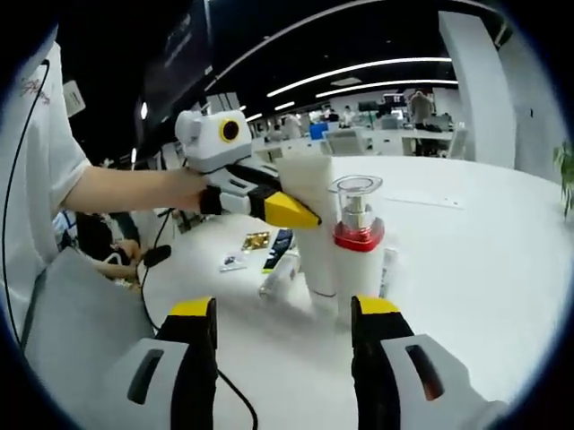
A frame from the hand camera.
### Range to the point at (317,291)? Use a full sentence.
The camera sees the point at (317,291) at a depth of 21.1 cm.

### What's the z-distance of the point at (158,188) from the camera? Use a full sentence.
The z-distance from the camera to the point at (158,188) is 21.3 cm.

### depth of the point at (165,262)
Use a full sentence.
The image puts the point at (165,262) at a depth of 43.6 cm.

### Now find how far the point at (417,150) is from the point at (317,291). Use a full sentence.
The actual distance between the point at (317,291) and the point at (417,150) is close to 330.6 cm.

